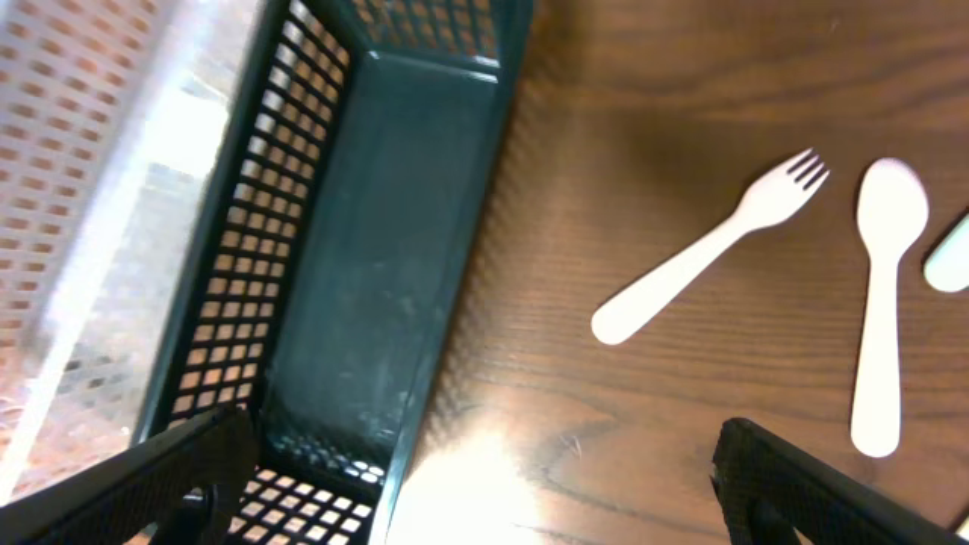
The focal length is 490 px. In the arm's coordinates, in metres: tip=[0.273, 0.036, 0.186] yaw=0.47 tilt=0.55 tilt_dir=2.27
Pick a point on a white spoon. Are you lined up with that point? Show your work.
White spoon: pixel (894, 203)
Spot straight below the gripper: (527, 363)
Error right in the picture ≈ 0.201 m
Error up in the picture ≈ 0.090 m
Picture right, in the arm's axes = (cos(yaw), sin(yaw)) = (cos(0.47), sin(0.47)) = (0.892, 0.453)
Picture up, in the arm's axes = (-sin(yaw), cos(yaw)) = (-0.453, 0.892)
Move = error right × picture right + error up × picture up = 0.201 × (0.892, 0.453) + 0.090 × (-0.453, 0.892) = (0.139, 0.171) m
New position = tip + move = (0.273, 0.036) + (0.139, 0.171) = (0.412, 0.207) m
Length of the move = √(0.139² + 0.171²) = 0.220 m
Lined up (within 0.02 m)? 0.220 ≥ 0.02, so no
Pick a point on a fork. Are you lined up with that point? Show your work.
Fork: pixel (782, 189)
Spot straight below the gripper: (527, 363)
Error right in the picture ≈ 0.145 m
Error up in the picture ≈ 0.099 m
Picture right, in the arm's axes = (cos(yaw), sin(yaw)) = (cos(0.47), sin(0.47)) = (0.892, 0.453)
Picture up, in the arm's axes = (-sin(yaw), cos(yaw)) = (-0.453, 0.892)
Move = error right × picture right + error up × picture up = 0.145 × (0.892, 0.453) + 0.099 × (-0.453, 0.892) = (0.084, 0.154) m
New position = tip + move = (0.273, 0.036) + (0.084, 0.154) = (0.357, 0.190) m
Length of the move = √(0.084² + 0.154²) = 0.175 m
Lined up (within 0.02 m)? 0.175 ≥ 0.02, so no
